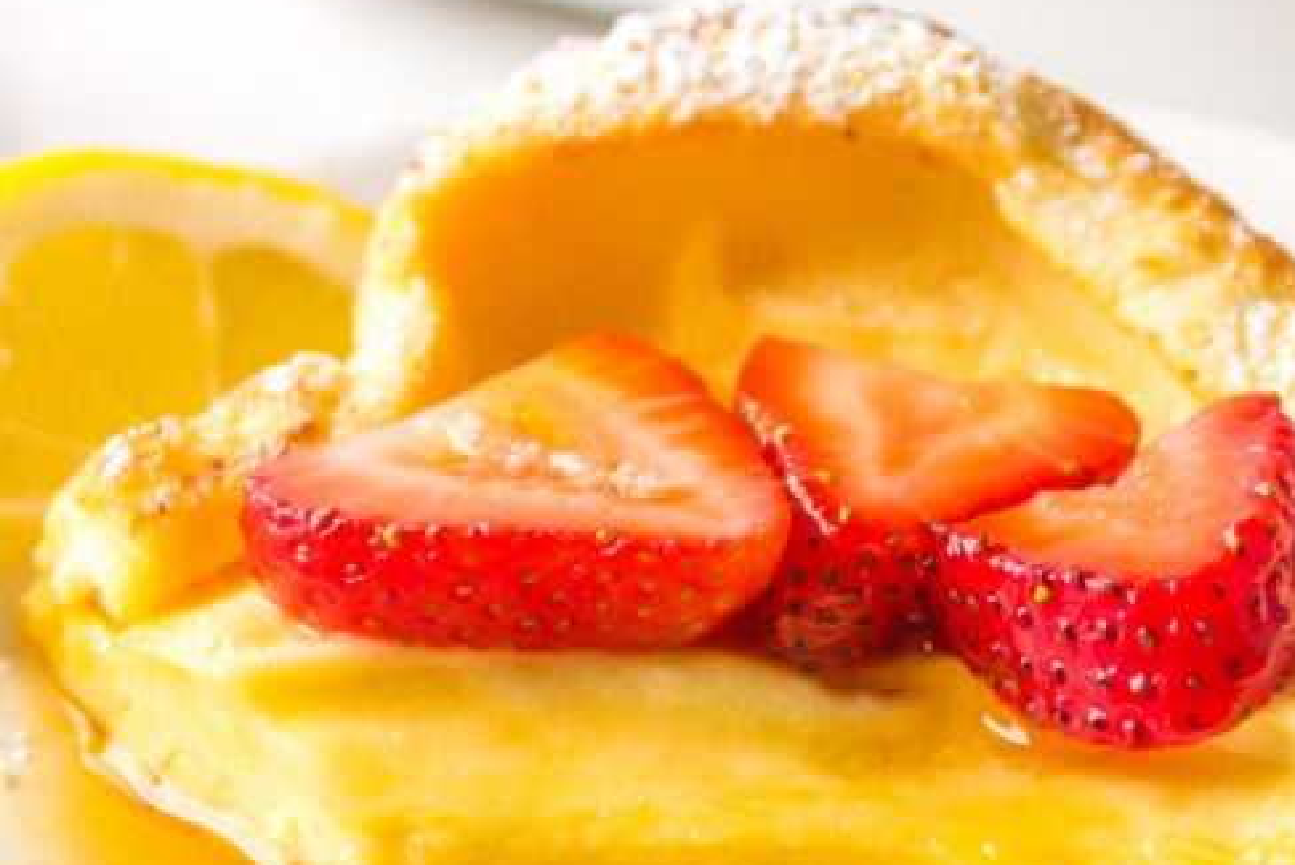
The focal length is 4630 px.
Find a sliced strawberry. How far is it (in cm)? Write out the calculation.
Position in the image: (527, 512)
Endpoints: (245, 544), (777, 485)
Apparent size = √((777 − 245)² + (544 − 485)²) = 535 px
Real size ≈ 3.8 cm
Depth = focal length × real size / apparent size = 4630 × 3.8 / 535 = 32.9 cm
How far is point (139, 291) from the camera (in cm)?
37.6
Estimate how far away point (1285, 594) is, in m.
0.319
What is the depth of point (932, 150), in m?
0.356
